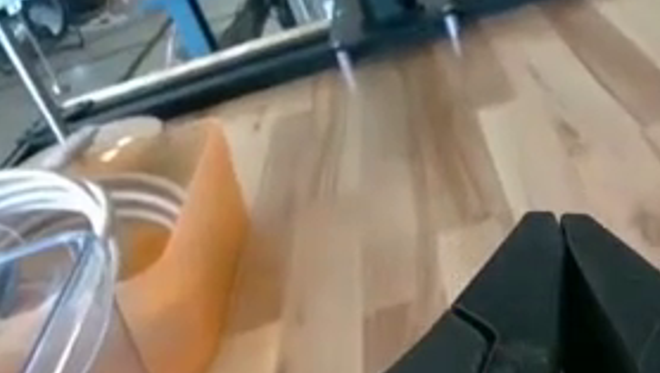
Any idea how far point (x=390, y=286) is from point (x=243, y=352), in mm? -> 82
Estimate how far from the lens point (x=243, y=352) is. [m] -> 0.420
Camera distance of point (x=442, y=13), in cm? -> 74.4
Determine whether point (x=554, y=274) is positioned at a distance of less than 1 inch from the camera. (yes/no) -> No.
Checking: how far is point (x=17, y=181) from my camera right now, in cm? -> 49.8
